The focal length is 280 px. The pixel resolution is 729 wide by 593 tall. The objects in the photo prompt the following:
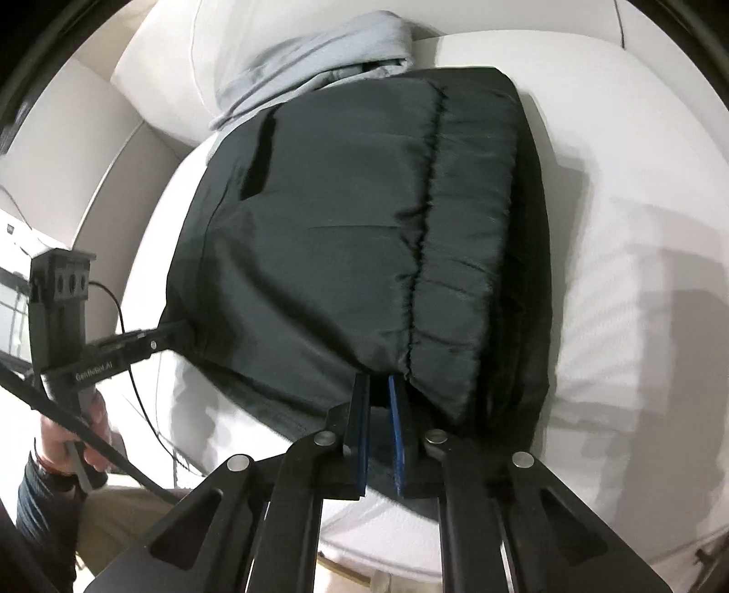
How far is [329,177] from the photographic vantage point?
0.474 feet

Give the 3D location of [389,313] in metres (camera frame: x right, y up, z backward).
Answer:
(0.008, -0.001, -0.116)

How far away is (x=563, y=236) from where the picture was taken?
118 mm

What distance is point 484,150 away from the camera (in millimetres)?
108

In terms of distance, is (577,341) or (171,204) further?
(171,204)

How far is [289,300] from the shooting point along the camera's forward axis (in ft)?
0.461

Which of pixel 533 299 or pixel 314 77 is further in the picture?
pixel 314 77

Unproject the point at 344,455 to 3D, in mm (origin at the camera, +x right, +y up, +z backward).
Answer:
(-8, -42, -74)

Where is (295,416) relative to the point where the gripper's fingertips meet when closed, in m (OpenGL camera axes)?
(-0.042, -0.021, -0.013)

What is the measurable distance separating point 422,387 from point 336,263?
69mm

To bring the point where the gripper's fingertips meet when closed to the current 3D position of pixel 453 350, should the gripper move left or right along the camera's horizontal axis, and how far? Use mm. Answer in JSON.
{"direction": "right", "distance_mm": 31}

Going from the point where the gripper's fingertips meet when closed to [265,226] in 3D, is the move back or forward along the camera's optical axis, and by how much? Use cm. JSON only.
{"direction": "forward", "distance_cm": 2.6}

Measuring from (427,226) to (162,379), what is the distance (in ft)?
0.979

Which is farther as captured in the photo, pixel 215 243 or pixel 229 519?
pixel 215 243

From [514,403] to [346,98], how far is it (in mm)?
204

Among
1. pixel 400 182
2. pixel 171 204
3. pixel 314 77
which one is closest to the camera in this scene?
pixel 400 182

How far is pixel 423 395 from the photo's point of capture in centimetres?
10.5

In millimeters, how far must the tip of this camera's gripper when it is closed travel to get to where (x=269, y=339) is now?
61

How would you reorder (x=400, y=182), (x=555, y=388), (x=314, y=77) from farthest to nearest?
(x=314, y=77) > (x=400, y=182) > (x=555, y=388)

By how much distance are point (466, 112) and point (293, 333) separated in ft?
0.499

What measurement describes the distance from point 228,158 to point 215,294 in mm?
113

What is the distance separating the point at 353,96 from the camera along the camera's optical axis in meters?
0.147

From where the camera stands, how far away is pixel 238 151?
0.171 meters

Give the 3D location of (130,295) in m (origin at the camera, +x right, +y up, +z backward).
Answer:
(-0.453, 0.029, -0.381)

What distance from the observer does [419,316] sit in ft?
0.362

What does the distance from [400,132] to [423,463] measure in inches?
5.92

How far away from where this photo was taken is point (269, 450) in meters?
0.155
